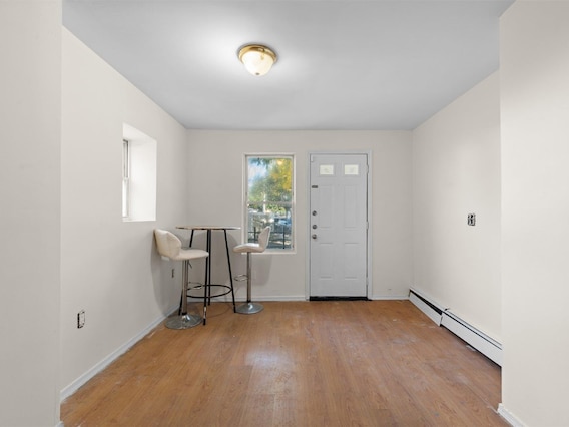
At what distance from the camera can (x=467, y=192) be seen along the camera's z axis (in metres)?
2.68

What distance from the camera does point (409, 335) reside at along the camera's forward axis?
9.23 ft

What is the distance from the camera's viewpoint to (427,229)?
3.55 metres

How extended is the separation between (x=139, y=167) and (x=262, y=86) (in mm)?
1616

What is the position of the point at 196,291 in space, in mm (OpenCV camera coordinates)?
(-1233, 1101, 3999)

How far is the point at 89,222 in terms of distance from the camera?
6.95 ft

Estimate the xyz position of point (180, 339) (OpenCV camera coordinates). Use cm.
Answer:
(-102, 124, 279)

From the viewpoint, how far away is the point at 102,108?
7.39ft

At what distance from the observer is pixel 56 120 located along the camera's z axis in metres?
1.25

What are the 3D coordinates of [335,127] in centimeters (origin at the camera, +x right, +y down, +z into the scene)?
(72, -121, 389)

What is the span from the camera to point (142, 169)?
3.10 m

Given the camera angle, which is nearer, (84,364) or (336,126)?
(84,364)

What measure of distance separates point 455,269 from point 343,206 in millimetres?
1657

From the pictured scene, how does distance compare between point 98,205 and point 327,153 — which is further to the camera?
point 327,153

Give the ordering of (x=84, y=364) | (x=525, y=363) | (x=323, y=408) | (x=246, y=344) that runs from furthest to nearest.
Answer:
(x=246, y=344), (x=84, y=364), (x=323, y=408), (x=525, y=363)

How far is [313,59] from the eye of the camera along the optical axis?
84.3 inches

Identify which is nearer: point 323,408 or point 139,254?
point 323,408

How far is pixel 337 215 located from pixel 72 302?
3.11m

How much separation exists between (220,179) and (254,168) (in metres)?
0.53

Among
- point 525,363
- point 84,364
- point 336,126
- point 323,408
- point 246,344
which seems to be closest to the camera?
point 525,363

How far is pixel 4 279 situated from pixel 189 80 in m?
2.11

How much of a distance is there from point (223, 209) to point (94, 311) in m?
2.12

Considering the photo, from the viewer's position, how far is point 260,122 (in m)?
3.68
